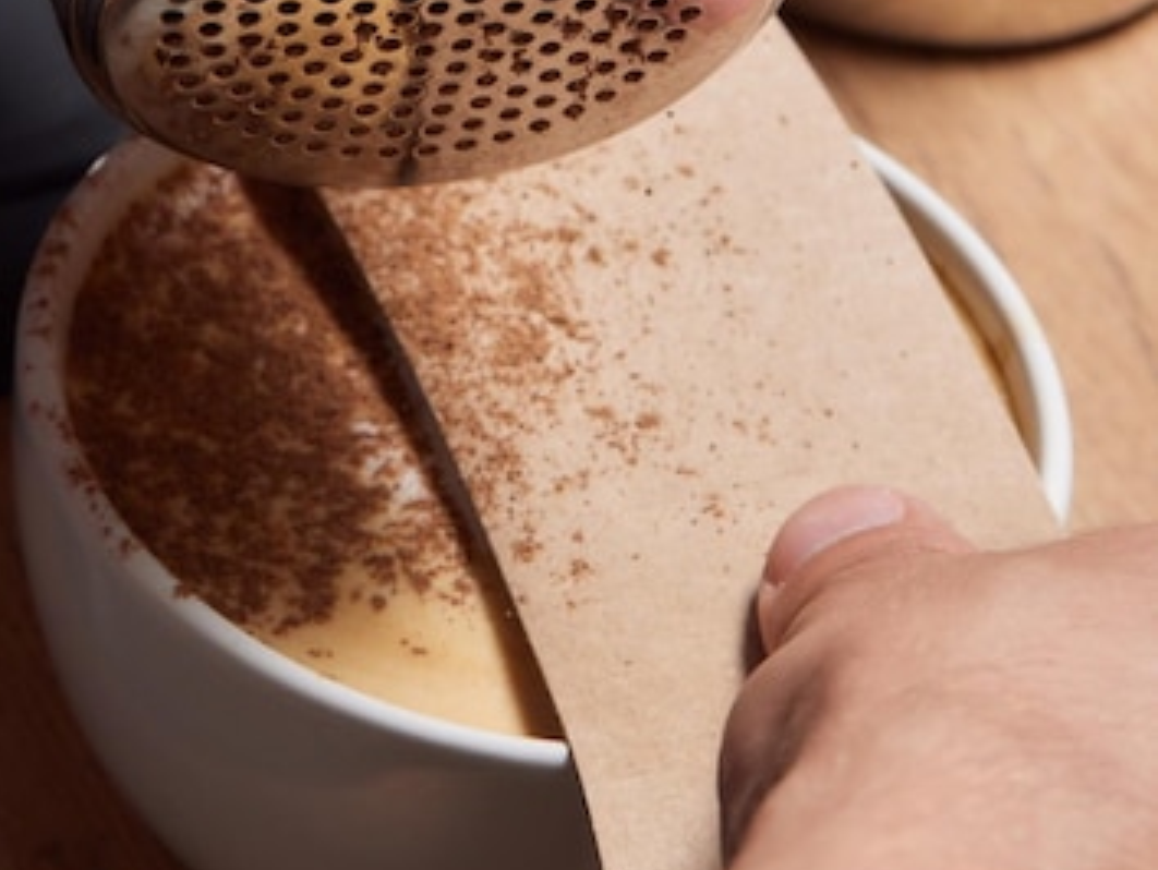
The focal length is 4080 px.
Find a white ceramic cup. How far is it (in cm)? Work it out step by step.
Position in the image: (328, 750)
Opposite edges: (83, 711), (1064, 515)
Size in pixels = sqrt((1064 - 83)^2 + (711 - 515)^2) = 1000 px
True size: about 10.6 cm
Depth = focal length * true size / size in pixels = 4080 * 10.6 / 1000 = 43.2 cm
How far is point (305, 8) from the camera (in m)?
0.405
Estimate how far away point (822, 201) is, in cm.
47.5
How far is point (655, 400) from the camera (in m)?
0.457
